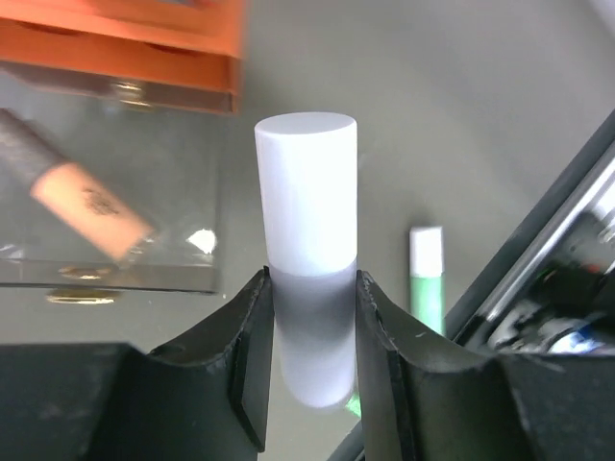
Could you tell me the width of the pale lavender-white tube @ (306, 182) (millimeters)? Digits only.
31
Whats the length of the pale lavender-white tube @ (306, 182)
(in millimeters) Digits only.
114
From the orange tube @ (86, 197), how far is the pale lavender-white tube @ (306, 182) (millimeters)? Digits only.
181
